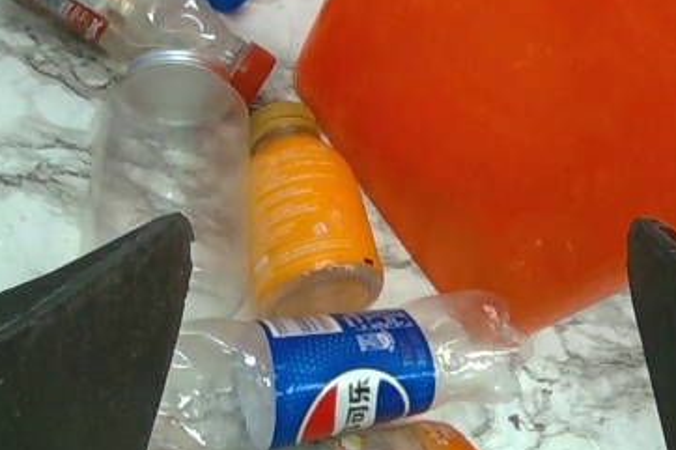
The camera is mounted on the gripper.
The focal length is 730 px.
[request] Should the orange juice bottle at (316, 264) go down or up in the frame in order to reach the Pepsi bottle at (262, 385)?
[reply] down
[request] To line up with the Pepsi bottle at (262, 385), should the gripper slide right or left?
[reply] left
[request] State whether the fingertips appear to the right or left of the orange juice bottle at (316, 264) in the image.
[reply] right
